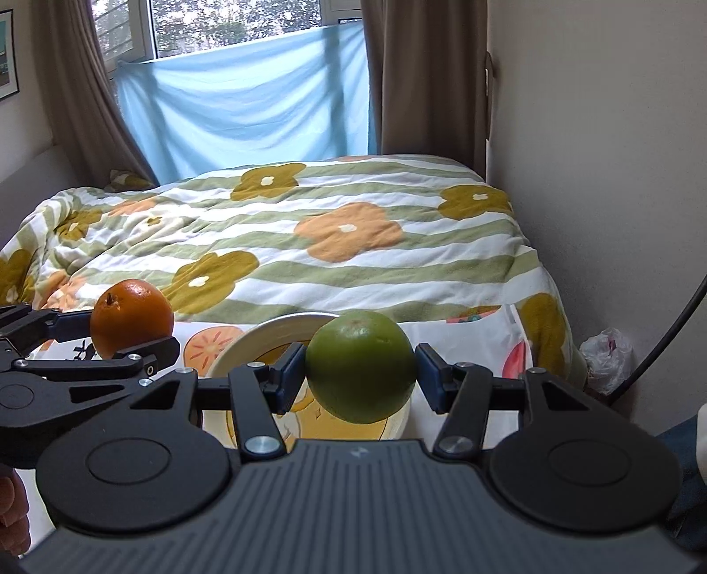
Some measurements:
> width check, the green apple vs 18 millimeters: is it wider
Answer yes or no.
yes
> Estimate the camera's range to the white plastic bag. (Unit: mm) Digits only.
583
